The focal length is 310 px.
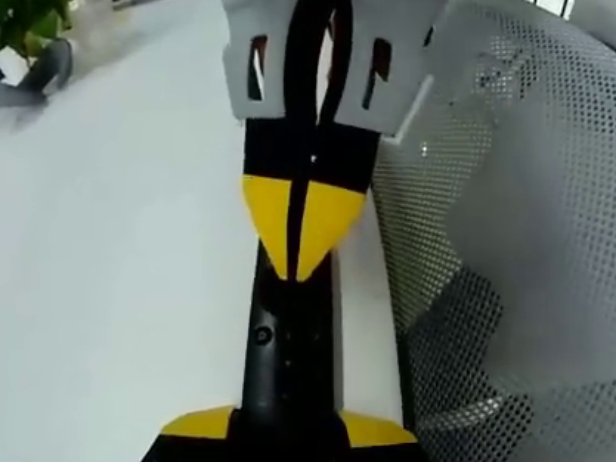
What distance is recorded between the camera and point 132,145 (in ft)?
0.796

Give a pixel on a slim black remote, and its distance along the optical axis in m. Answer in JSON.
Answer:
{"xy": [288, 349], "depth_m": 0.137}

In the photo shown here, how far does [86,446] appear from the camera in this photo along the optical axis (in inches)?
3.88

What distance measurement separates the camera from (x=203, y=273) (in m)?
0.166

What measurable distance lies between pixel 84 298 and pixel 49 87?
446 millimetres

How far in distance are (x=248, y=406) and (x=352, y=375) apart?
0.050m

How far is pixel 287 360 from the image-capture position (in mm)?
133

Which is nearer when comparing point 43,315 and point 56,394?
point 56,394

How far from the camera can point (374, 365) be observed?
0.452 feet

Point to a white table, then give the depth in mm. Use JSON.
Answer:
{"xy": [70, 290], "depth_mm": 153}

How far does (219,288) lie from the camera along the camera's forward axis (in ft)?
0.526

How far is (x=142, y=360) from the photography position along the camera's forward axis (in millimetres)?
132

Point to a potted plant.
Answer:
[25,0]

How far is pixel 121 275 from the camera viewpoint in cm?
16.2

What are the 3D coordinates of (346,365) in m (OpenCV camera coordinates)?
(0.019, 0.063, 0.138)

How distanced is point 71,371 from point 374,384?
0.531ft

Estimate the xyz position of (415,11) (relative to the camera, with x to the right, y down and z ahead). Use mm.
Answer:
(38, -77, 84)

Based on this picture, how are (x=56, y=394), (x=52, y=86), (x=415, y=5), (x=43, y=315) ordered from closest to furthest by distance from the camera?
(x=415, y=5) < (x=56, y=394) < (x=43, y=315) < (x=52, y=86)

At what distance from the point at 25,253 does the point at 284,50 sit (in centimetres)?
23.2

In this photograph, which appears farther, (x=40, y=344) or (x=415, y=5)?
(x=40, y=344)
